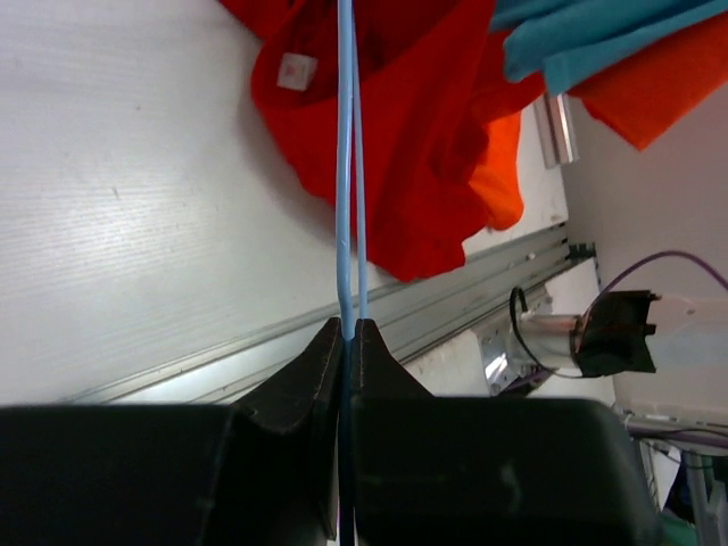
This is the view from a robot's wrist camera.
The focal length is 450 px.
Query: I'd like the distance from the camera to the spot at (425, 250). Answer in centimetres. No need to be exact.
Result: About 43 centimetres from the camera.
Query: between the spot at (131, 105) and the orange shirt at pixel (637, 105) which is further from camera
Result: The orange shirt at pixel (637, 105) is the farther one.
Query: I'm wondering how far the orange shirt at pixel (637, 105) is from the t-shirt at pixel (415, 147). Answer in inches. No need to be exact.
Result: Around 7 inches.
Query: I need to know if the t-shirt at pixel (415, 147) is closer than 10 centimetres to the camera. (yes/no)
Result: No.
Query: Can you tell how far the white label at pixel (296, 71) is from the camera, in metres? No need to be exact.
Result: About 0.35 metres from the camera.
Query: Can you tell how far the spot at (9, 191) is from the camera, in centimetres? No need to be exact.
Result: About 23 centimetres from the camera.
